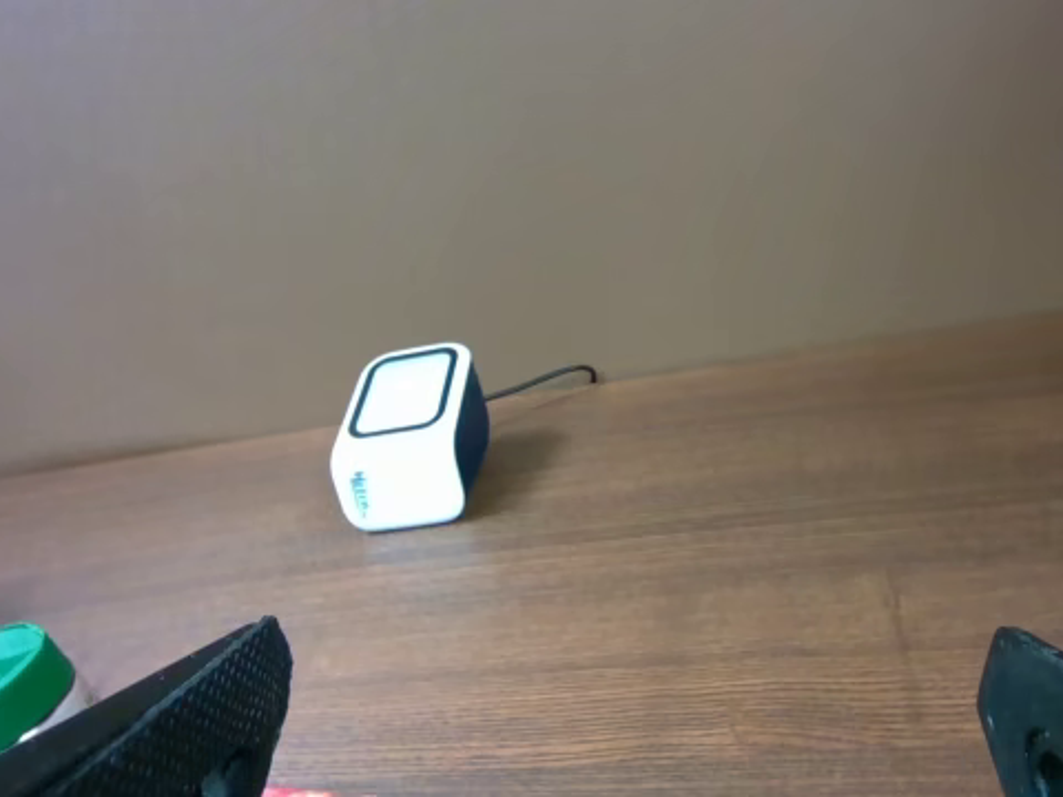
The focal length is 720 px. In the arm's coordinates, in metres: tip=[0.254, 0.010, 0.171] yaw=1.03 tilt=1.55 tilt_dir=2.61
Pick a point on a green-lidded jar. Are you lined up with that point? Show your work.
Green-lidded jar: pixel (9, 689)
Spot straight below the gripper: below the image
Gap right in the image ≈ -0.282 m
Gap up in the image ≈ 0.135 m
Image right, in the arm's axes = (cos(yaw), sin(yaw)) = (cos(1.03), sin(1.03)) = (0.515, 0.857)
Image up, in the arm's axes = (-sin(yaw), cos(yaw)) = (-0.857, 0.515)
Move = gap right × image right + gap up × image up = -0.282 × (0.515, 0.857) + 0.135 × (-0.857, 0.515) = (-0.261, -0.172) m
New position = tip + move = (0.254, 0.010) + (-0.261, -0.172) = (-0.007, -0.162) m
Distance to move = √((-0.261)² + (-0.172)²) = 0.313 m
Lined up (within 0.02 m)? 0.313 ≥ 0.02, so no
